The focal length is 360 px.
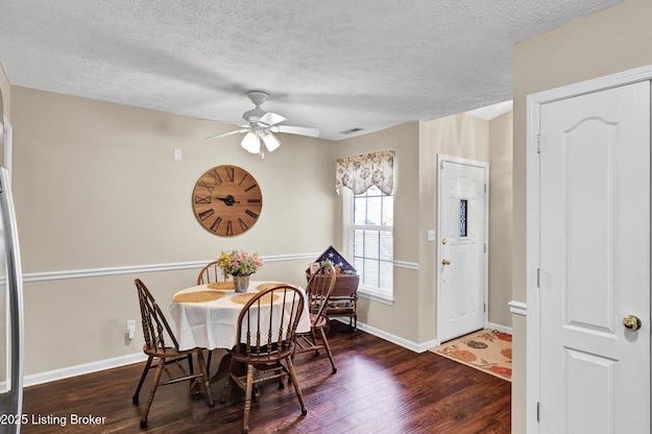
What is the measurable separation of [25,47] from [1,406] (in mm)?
2228

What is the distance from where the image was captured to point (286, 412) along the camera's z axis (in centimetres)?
260

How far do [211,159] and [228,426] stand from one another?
259 centimetres

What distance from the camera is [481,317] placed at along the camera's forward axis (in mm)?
4429

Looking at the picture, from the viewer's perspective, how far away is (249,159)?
417cm

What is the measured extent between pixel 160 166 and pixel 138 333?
165 cm

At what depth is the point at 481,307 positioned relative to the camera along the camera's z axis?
4.42 m

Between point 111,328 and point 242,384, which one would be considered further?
point 111,328

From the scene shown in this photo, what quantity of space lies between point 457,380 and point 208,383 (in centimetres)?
209

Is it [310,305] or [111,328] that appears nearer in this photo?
[111,328]

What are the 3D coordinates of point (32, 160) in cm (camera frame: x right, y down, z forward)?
(-244, -47, 297)

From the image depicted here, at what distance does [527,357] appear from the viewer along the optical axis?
81.9 inches

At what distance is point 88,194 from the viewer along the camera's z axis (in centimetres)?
322

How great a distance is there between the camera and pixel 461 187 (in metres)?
4.16

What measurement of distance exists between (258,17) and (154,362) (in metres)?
3.18

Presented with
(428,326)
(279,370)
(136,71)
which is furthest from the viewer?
(428,326)

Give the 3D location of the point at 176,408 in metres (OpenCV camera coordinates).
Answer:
(-1.10, 1.41, 2.63)

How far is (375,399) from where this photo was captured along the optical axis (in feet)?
9.21

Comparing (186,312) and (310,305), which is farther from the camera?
(310,305)

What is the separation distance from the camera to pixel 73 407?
2.63m

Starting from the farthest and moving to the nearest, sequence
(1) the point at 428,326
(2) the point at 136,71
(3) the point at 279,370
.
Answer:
(1) the point at 428,326 → (3) the point at 279,370 → (2) the point at 136,71

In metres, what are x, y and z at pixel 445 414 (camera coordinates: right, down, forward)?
(0.87, 1.43, 2.61)

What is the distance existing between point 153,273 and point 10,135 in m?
1.62
